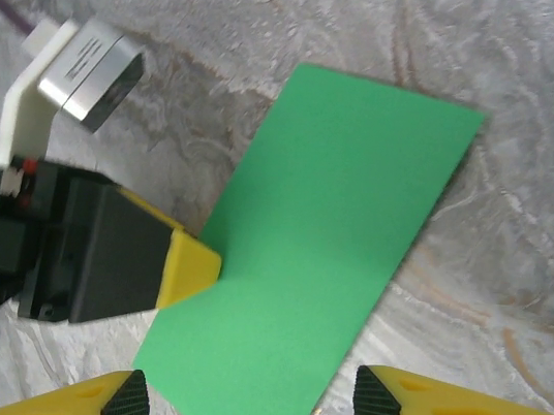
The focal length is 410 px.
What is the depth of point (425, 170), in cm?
17.1
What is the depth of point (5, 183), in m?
0.148
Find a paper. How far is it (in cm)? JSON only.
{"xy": [328, 255], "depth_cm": 18.9}
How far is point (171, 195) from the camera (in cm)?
25.3
